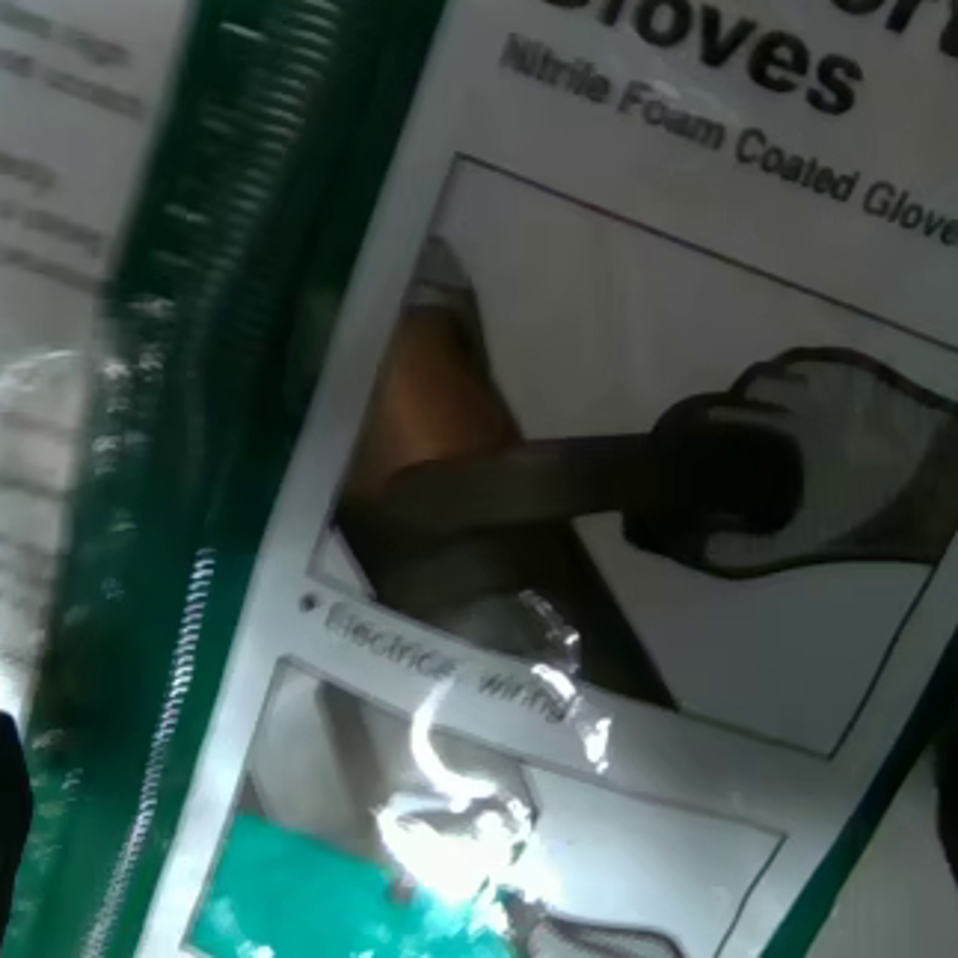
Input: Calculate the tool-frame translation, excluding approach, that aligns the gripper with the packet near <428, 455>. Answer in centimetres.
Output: 0.4 cm left, 3.0 cm up
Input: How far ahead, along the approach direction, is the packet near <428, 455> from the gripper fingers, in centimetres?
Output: Approximately 0.8 cm
